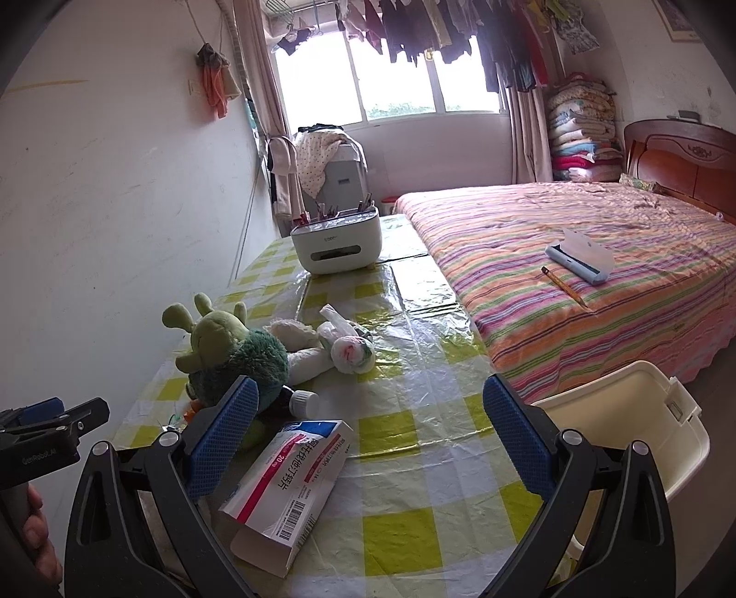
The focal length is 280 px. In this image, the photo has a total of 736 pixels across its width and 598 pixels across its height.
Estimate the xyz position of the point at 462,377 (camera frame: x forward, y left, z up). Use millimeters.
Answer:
(305, -107, -87)

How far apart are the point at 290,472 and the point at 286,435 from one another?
0.040 m

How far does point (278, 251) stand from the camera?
96.8 centimetres

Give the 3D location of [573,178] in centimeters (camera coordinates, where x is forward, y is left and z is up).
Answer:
(188.8, -184.5, 111.2)

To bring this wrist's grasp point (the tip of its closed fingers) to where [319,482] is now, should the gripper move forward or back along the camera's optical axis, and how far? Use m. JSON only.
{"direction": "forward", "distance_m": 0.074}

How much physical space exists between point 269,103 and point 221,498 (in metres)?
1.982

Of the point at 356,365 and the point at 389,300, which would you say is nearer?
the point at 356,365

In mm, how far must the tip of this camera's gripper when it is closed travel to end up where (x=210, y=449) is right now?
78

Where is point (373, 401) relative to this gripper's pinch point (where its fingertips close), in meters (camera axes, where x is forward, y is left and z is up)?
(0.172, -0.004, -0.074)

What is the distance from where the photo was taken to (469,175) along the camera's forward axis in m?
2.533

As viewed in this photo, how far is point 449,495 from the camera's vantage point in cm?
18.6

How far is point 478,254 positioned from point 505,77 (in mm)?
2340

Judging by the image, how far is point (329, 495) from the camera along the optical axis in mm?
205

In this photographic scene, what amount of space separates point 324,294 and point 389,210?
7.131 ft

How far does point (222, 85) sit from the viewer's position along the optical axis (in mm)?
908

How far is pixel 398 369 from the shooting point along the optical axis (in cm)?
34.2

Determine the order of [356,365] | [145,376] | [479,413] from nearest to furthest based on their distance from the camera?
[479,413]
[356,365]
[145,376]

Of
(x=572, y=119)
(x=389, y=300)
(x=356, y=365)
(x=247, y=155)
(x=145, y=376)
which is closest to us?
(x=356, y=365)

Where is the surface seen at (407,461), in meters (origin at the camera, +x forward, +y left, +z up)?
(0.226, -0.034, -0.144)

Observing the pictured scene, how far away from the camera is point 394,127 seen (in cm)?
236.0

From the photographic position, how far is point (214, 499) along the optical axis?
200mm

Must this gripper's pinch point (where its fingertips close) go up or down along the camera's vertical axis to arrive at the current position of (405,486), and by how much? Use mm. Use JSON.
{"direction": "down", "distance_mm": 121}

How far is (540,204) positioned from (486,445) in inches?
41.22

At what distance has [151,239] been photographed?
662mm

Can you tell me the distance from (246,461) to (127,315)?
1.978ft

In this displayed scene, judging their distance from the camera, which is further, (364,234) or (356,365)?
(364,234)

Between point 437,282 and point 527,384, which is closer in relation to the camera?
point 527,384
